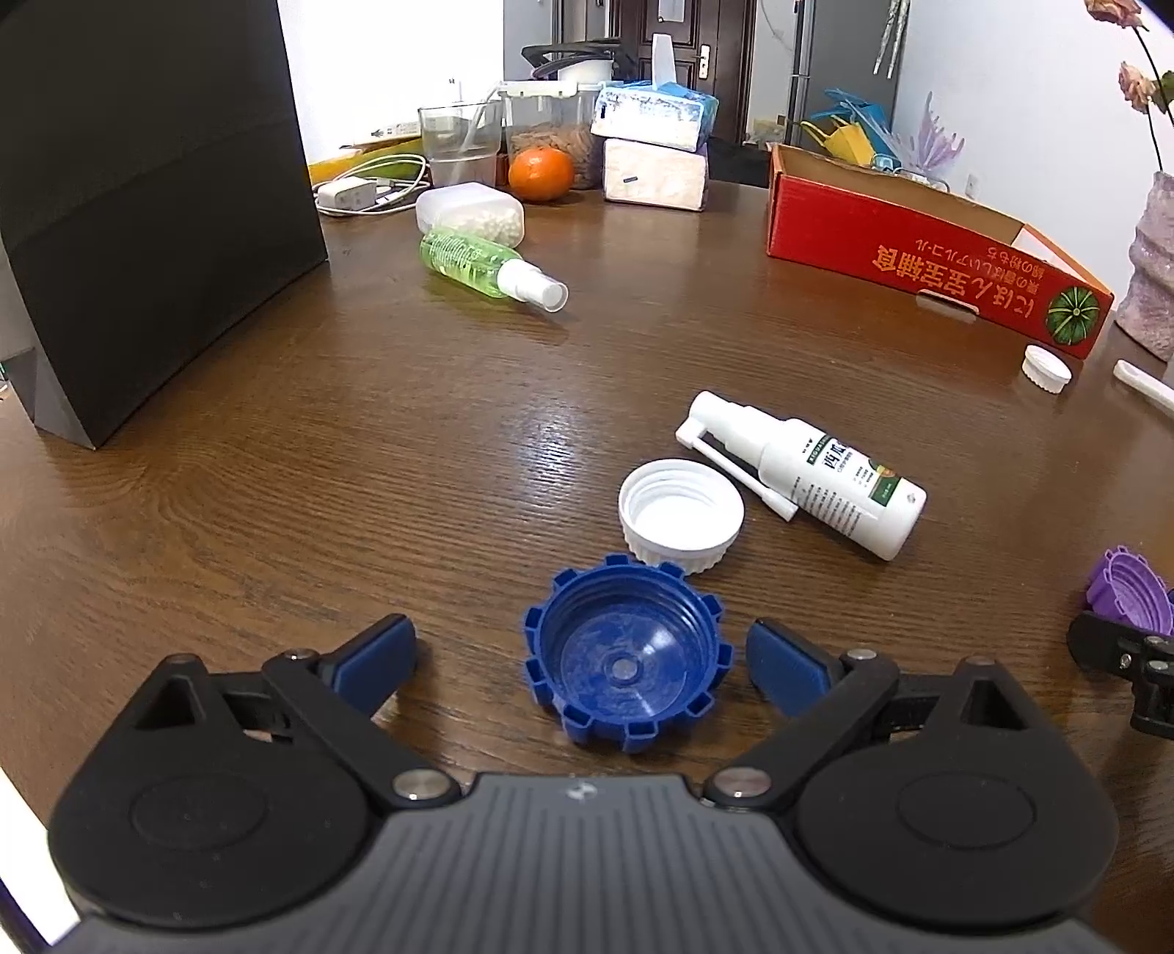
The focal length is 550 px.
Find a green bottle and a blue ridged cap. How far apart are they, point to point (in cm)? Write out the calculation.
Green bottle: pixel (486, 266), depth: about 30.1 cm
Blue ridged cap: pixel (629, 657), depth: about 14.7 cm
Gap in the image plane: about 19.1 cm
Depth gap = 30.1 - 14.7 = 15.4 cm
Straight-line distance = sqrt(gap in the image plane^2 + depth gap^2) = sqrt(19.1^2 + 15.4^2) = 24.5 cm
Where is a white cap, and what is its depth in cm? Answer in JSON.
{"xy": [519, 279], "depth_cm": 28.9}
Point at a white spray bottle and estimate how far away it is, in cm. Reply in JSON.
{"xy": [805, 468], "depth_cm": 18.0}
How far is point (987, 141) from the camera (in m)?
1.176
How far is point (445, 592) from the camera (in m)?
0.169
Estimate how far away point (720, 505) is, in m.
0.176
